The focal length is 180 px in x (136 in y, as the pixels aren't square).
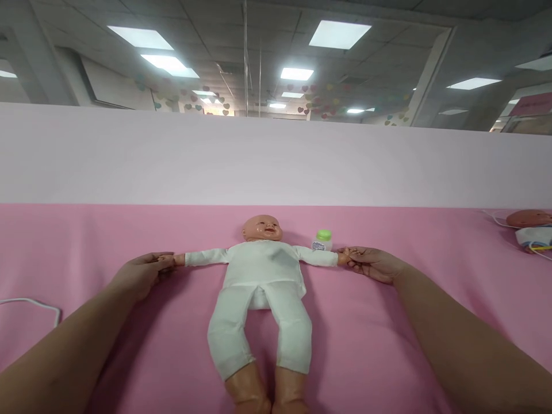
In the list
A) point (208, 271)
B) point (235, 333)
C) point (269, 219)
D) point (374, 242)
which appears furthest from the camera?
point (374, 242)

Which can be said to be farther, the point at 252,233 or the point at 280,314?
the point at 252,233

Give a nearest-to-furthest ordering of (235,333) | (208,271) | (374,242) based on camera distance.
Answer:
(235,333)
(208,271)
(374,242)

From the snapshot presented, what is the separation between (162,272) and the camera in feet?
1.403

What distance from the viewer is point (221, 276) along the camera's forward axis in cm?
45.0

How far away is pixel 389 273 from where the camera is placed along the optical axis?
0.405 meters

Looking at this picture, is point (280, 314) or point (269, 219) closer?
point (280, 314)

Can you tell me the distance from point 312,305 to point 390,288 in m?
0.190

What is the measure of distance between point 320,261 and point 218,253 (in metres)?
0.260

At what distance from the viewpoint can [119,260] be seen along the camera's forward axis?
50.6 cm

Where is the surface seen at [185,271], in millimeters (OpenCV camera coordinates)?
(-216, 204, 443)

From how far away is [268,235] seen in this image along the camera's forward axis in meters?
0.488

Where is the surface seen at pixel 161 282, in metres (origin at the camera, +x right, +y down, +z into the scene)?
(-0.253, 0.221, 0.411)

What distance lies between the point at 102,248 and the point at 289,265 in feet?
1.851

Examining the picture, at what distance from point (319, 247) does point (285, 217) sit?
0.256 metres

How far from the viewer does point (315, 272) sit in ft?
1.508

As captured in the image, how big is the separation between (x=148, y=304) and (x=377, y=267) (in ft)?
1.614

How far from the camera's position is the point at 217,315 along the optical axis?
1.025 ft

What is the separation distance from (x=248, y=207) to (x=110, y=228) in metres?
0.487

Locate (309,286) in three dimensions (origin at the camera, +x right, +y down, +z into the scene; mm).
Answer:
(78, 243, 423)

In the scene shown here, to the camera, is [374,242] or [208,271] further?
[374,242]

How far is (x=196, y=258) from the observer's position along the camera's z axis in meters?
0.453

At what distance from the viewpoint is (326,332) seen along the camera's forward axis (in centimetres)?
32.4
